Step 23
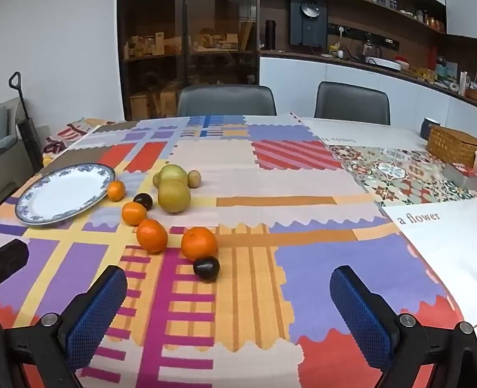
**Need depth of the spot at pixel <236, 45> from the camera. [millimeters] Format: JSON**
{"estimate_mm": 1294}

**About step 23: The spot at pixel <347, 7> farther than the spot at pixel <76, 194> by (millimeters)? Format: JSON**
{"estimate_mm": 932}

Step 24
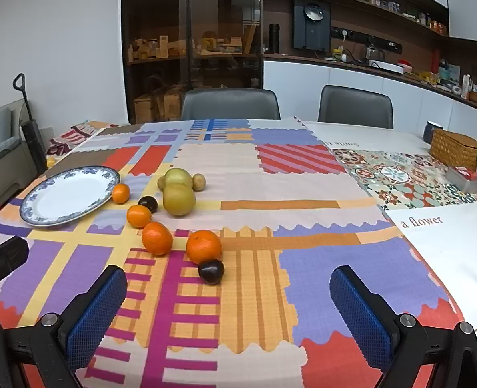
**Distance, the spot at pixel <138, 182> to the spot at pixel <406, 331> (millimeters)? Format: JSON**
{"estimate_mm": 465}

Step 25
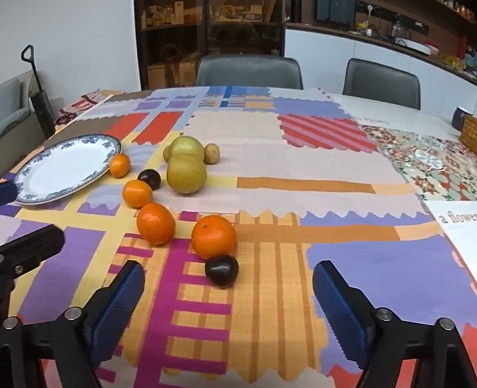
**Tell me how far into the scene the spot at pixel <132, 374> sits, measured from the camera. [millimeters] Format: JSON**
{"estimate_mm": 129}

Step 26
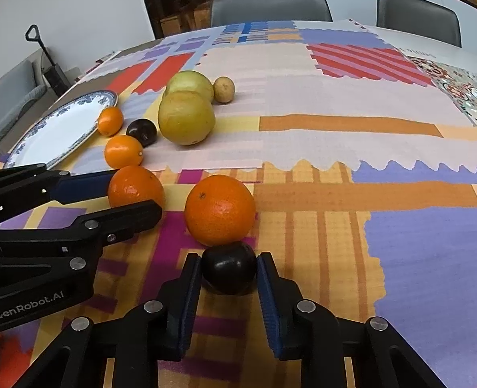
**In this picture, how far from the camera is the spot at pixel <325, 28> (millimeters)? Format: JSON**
{"estimate_mm": 482}

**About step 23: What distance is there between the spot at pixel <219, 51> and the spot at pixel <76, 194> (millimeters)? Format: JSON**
{"estimate_mm": 1235}

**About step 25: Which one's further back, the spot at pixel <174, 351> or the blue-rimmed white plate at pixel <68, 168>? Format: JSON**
{"estimate": "blue-rimmed white plate at pixel <68, 168>"}

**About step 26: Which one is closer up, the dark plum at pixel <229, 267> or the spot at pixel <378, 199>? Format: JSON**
{"estimate": "dark plum at pixel <229, 267>"}

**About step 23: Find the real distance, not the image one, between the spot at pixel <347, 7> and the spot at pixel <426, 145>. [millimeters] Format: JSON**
{"estimate_mm": 1340}

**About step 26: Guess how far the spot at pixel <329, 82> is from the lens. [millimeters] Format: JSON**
{"estimate_mm": 266}

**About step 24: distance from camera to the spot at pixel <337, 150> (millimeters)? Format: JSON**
{"estimate_mm": 608}

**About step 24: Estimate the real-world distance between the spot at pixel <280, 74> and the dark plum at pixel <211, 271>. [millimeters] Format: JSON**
{"estimate_mm": 1251}

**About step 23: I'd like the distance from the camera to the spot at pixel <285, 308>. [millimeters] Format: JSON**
{"estimate_mm": 220}

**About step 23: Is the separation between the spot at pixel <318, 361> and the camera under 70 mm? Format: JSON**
{"estimate": false}

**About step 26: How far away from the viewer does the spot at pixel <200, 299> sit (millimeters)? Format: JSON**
{"estimate_mm": 124}

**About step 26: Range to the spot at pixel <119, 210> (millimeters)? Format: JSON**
{"estimate_mm": 120}

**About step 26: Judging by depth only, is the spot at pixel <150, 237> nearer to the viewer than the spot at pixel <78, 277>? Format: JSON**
{"estimate": false}

